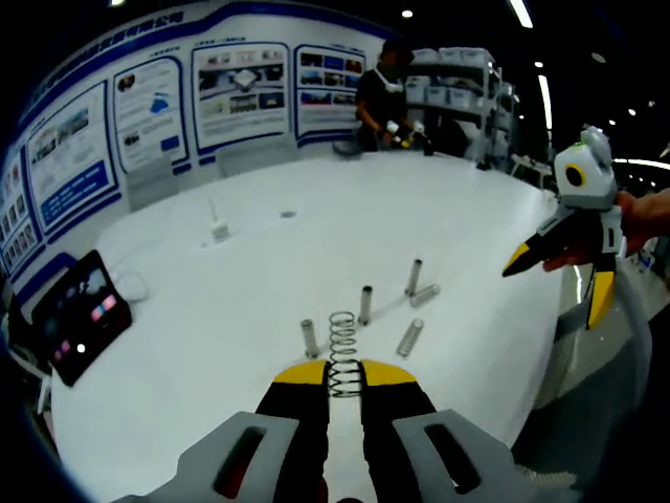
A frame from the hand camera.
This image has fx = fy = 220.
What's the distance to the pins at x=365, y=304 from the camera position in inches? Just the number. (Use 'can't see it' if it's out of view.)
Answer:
10
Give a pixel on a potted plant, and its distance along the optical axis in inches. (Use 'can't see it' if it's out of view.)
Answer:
can't see it
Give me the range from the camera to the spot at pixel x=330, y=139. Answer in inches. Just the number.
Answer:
91
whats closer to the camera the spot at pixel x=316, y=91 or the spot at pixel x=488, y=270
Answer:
spot at pixel x=488, y=270
